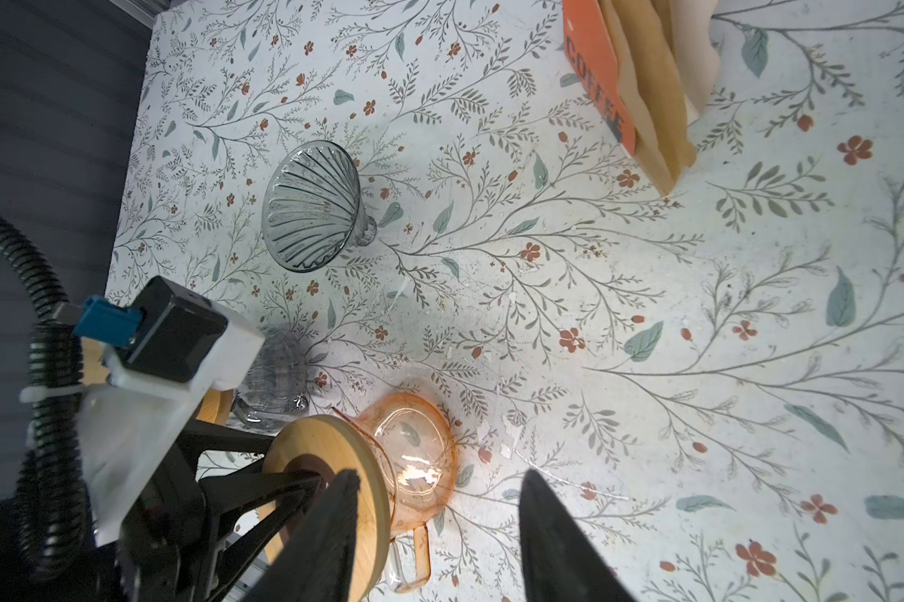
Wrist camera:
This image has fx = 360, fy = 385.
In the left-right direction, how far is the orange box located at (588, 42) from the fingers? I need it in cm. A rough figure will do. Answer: Right by 11 cm.
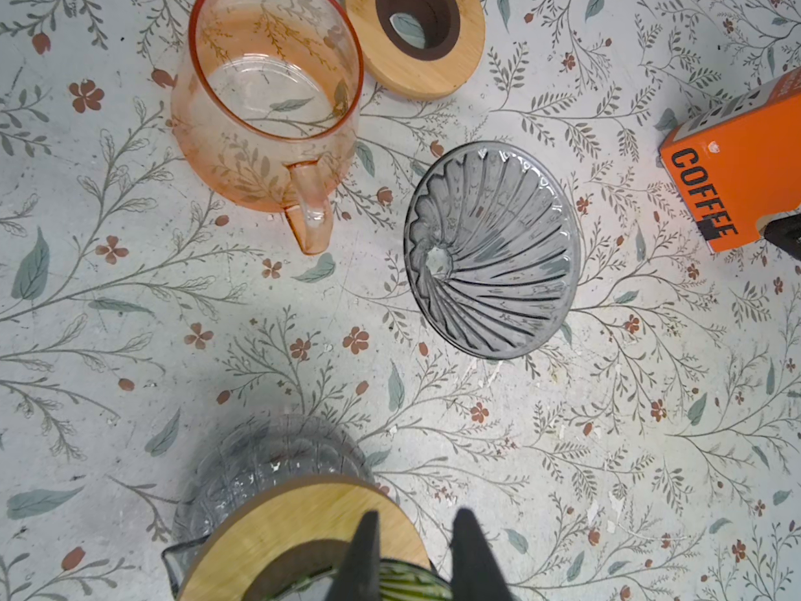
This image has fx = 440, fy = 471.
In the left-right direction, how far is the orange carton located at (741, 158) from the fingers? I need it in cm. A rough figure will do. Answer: Right by 27 cm.
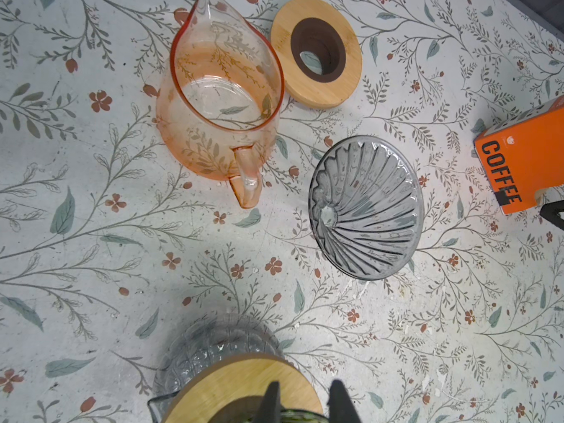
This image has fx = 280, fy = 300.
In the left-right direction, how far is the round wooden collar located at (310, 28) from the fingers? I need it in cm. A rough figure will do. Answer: Right by 1 cm.
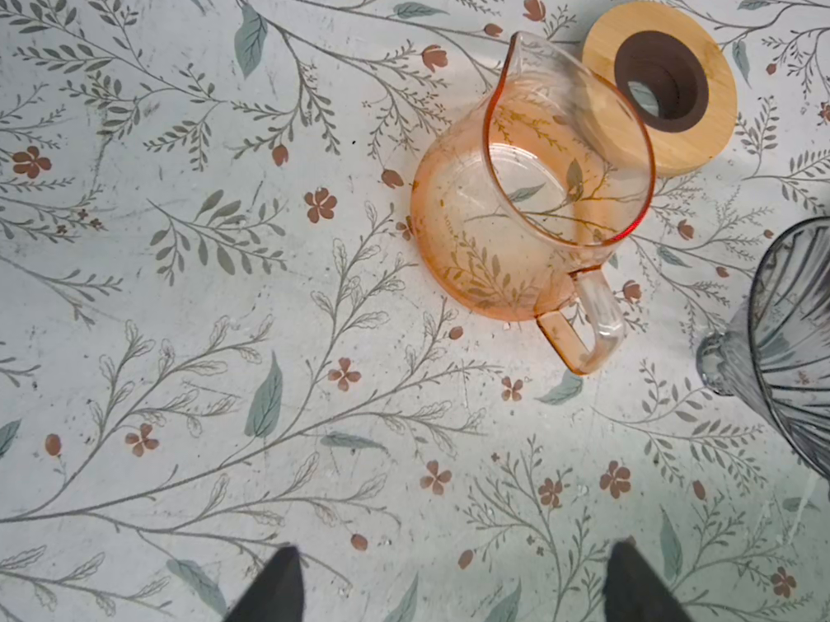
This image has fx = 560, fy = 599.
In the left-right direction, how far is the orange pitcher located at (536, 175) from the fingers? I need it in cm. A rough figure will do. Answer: Right by 5 cm.
